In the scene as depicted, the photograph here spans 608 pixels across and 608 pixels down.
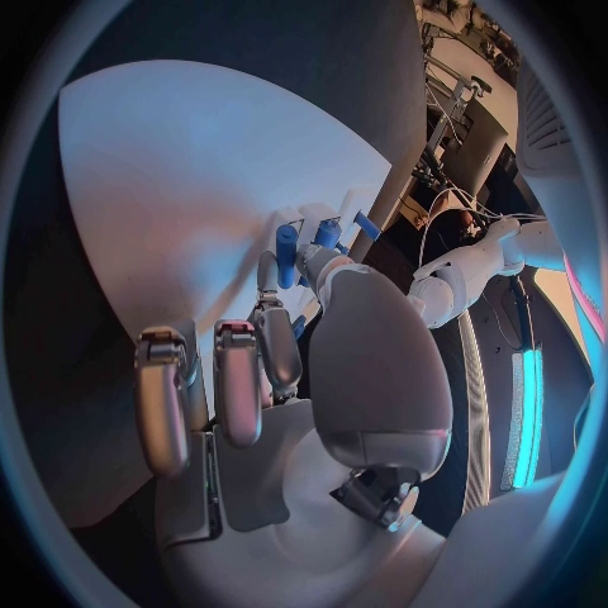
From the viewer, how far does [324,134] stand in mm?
102

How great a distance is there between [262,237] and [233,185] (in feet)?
0.150

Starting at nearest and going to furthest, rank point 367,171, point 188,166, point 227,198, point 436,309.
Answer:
1. point 188,166
2. point 227,198
3. point 367,171
4. point 436,309

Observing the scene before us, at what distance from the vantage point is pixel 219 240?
0.093m

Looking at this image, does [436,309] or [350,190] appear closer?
[350,190]

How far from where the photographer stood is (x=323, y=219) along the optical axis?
0.137 metres

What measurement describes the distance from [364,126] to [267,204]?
0.125 meters

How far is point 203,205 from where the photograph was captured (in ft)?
0.235

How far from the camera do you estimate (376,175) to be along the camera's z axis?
22.3cm

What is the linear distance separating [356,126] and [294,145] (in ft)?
0.269

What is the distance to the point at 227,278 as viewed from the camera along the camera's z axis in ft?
0.385

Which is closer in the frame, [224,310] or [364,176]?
[224,310]

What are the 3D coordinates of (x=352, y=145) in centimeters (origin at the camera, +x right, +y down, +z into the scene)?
(5.1, -12.2, 13.3)

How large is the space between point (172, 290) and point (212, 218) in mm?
41

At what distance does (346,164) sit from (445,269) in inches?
12.23

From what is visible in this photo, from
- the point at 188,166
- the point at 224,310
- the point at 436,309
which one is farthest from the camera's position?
the point at 436,309

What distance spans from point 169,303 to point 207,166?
2.59 inches

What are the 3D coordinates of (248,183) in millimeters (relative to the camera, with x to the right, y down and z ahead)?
(-29, -54, 85)

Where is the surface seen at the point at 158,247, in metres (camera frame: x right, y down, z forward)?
(-0.067, -0.021, 0.063)

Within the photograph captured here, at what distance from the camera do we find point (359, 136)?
0.131m

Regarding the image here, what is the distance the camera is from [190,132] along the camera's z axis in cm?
4.7

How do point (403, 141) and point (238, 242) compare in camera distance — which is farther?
point (403, 141)

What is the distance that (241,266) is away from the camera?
12.3 centimetres
